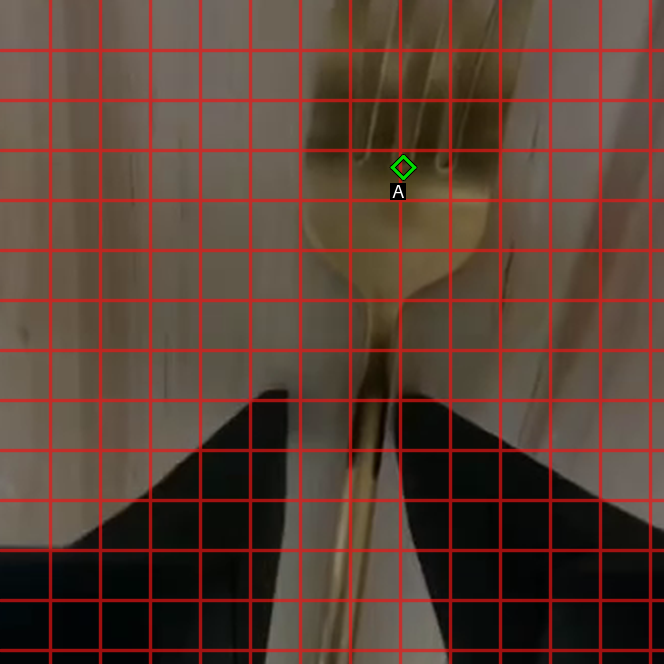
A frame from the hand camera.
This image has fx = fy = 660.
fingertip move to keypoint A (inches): right 0.2, then up 1.7, then back 0.1
